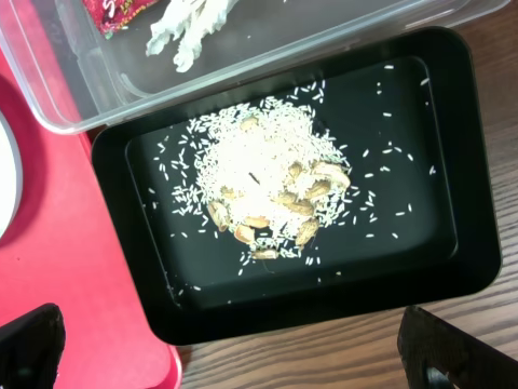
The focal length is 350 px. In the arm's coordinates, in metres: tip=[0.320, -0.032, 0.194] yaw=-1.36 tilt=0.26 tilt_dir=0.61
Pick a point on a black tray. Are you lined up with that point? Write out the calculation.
Black tray: at (383, 271)
Spot straight below the gripper: (257, 192)
Offset right in the picture ≈ 0.106 m
Offset up in the picture ≈ -0.065 m
Picture right, in the arm's axes = (cos(yaw), sin(yaw)) = (cos(-1.36), sin(-1.36)) = (0.209, -0.978)
Picture up, in the arm's axes = (-sin(yaw), cos(yaw)) = (0.978, 0.209)
Move = offset right × picture right + offset up × picture up = 0.106 × (0.209, -0.978) + (-0.065) × (0.978, 0.209) = (-0.041, -0.117) m
Goal = tip + move = (0.320, -0.032) + (-0.041, -0.117) = (0.279, -0.149) m
Distance to move = √((-0.041)² + (-0.117)²) = 0.124 m
Lined up (within 0.02 m)? 0.124 ≥ 0.02, so no
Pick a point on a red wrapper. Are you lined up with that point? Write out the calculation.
Red wrapper: at (108, 17)
Spot straight below the gripper: (257, 192)
Offset right in the picture ≈ -0.114 m
Offset up in the picture ≈ 0.134 m
Picture right, in the arm's axes = (cos(yaw), sin(yaw)) = (cos(-1.36), sin(-1.36)) = (0.209, -0.978)
Picture up, in the arm's axes = (-sin(yaw), cos(yaw)) = (0.978, 0.209)
Move = offset right × picture right + offset up × picture up = -0.114 × (0.209, -0.978) + 0.134 × (0.978, 0.209) = (0.107, 0.139) m
Goal = tip + move = (0.320, -0.032) + (0.107, 0.139) = (0.427, 0.107) m
Distance to move = √(0.107² + 0.139²) = 0.175 m
Lined up (within 0.02 m)? 0.175 ≥ 0.02, so no
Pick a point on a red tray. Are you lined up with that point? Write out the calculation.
Red tray: at (55, 263)
Spot straight below the gripper: (257, 192)
Offset right in the picture ≈ -0.191 m
Offset up in the picture ≈ -0.074 m
Picture right, in the arm's axes = (cos(yaw), sin(yaw)) = (cos(-1.36), sin(-1.36)) = (0.209, -0.978)
Picture up, in the arm's axes = (-sin(yaw), cos(yaw)) = (0.978, 0.209)
Move = offset right × picture right + offset up × picture up = -0.191 × (0.209, -0.978) + (-0.074) × (0.978, 0.209) = (-0.112, 0.171) m
Goal = tip + move = (0.320, -0.032) + (-0.112, 0.171) = (0.208, 0.139) m
Distance to move = √((-0.112)² + 0.171²) = 0.204 m
Lined up (within 0.02 m)? 0.204 ≥ 0.02, so no
